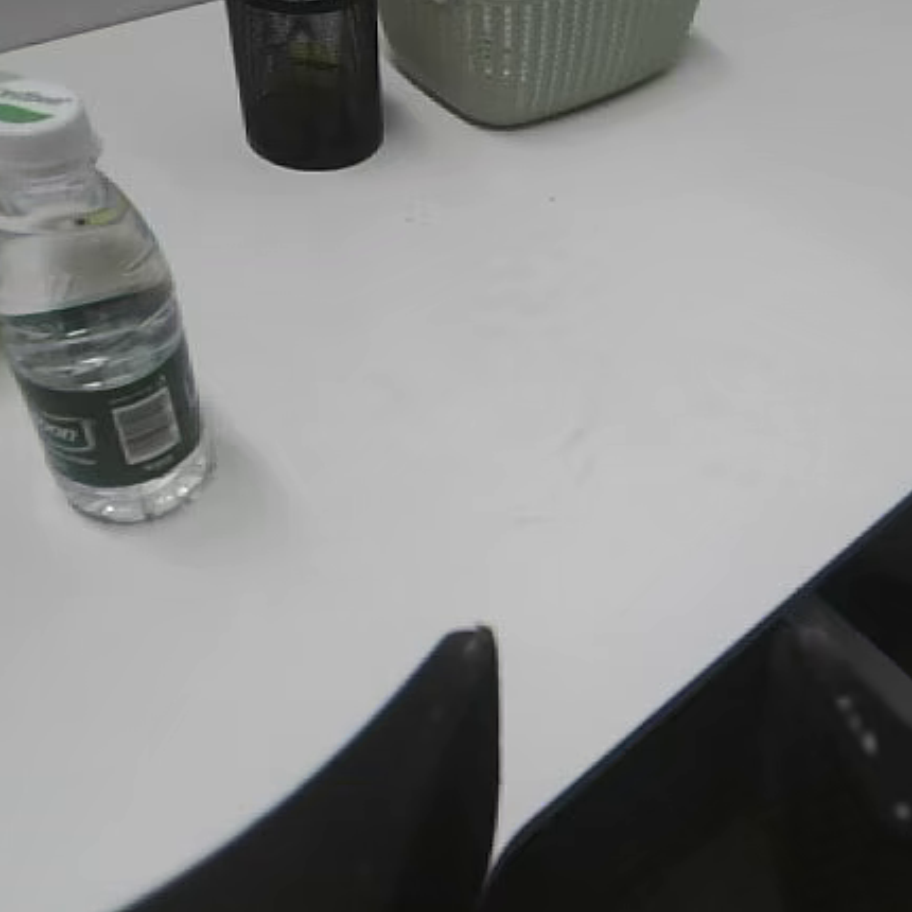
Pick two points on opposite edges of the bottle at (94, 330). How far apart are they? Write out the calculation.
True span ≈ 16.9 cm
Opposite edges: (0, 85), (165, 513)
Span in the image = √((165 - 0)² + (513 - 85)²) = 459 px
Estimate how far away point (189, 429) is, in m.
0.404
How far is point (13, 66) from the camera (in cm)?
62.6
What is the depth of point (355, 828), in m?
0.078
